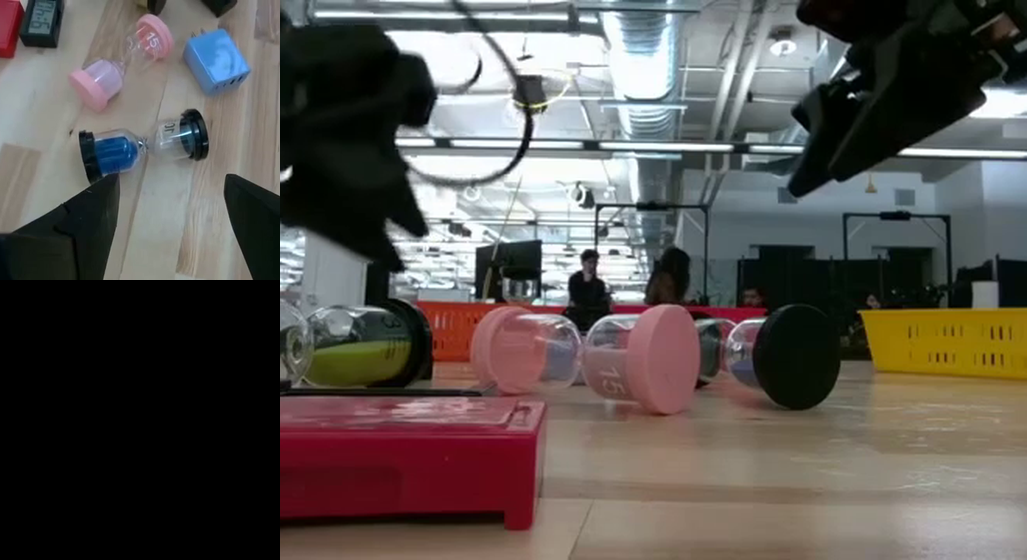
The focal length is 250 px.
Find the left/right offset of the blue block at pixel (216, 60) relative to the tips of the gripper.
5.5cm to the right
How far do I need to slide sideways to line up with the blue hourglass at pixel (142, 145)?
1.6cm to the left
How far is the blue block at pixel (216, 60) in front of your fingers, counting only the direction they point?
16.3cm
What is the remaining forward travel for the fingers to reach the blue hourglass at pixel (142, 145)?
10.5cm
